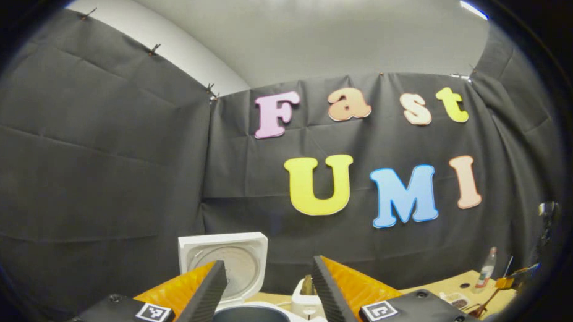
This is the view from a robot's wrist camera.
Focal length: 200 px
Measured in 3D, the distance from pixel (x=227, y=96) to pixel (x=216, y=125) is 0.31 metres.
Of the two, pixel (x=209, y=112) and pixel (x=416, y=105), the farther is pixel (x=209, y=112).
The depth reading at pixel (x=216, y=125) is 1.38 metres.
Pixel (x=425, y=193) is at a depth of 0.79 metres.
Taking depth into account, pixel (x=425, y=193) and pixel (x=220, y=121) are 1.40 metres apart.
